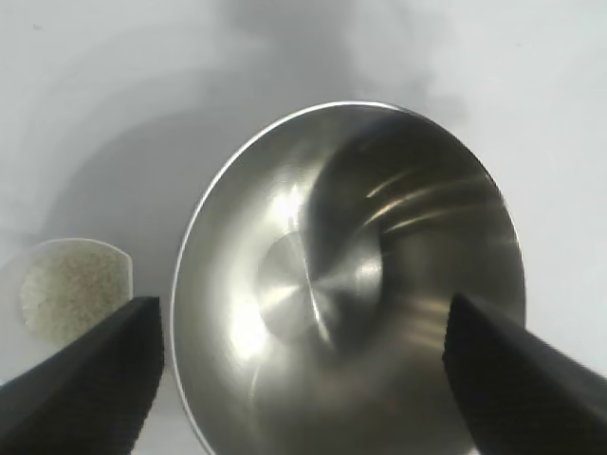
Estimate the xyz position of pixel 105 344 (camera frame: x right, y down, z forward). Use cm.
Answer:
(-3.9, 2.5, 9.4)

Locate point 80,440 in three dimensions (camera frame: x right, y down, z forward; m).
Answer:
(-0.038, 0.037, 0.081)

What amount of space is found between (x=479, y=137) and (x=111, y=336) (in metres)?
0.367

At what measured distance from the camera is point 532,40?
1.426 feet

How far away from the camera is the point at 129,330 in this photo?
0.101 metres

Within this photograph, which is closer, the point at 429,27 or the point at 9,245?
the point at 9,245

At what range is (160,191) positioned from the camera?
1.023 ft

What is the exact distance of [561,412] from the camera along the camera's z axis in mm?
73

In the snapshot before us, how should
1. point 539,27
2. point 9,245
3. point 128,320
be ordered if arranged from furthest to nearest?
point 539,27, point 9,245, point 128,320

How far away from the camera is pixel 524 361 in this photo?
8.7cm

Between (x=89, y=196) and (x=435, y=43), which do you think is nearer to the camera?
(x=89, y=196)

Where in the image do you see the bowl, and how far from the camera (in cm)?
(351, 295), 34.0 cm

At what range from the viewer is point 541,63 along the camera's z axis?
1.426 ft

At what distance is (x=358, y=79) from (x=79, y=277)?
235mm

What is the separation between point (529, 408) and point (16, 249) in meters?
0.284

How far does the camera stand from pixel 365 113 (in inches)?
10.53

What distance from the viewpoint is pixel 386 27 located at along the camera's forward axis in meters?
0.383

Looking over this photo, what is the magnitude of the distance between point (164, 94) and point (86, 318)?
146 mm
